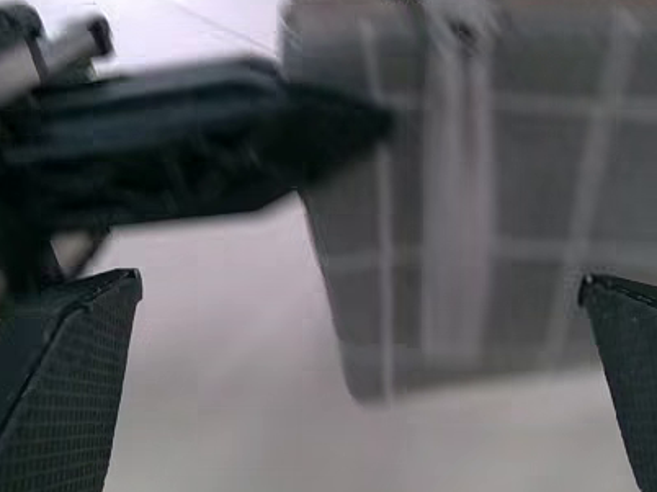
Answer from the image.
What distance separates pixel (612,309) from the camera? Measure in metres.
0.098
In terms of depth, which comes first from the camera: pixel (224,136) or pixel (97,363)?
pixel (97,363)
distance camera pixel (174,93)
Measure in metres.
0.120
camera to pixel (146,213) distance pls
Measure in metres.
0.129
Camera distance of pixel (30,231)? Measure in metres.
0.128
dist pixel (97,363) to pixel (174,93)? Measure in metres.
0.058
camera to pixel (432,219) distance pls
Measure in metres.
0.149
